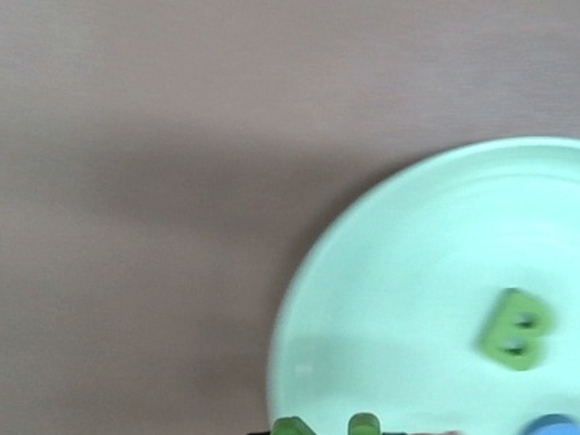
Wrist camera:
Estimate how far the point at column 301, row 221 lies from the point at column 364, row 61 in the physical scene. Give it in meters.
My estimate is 0.069 m.
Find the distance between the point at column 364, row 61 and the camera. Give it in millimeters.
Around 227 mm.
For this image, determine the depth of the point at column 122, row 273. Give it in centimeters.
Around 25.6 cm.
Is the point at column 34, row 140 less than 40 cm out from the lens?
yes
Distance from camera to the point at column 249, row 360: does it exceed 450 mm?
no
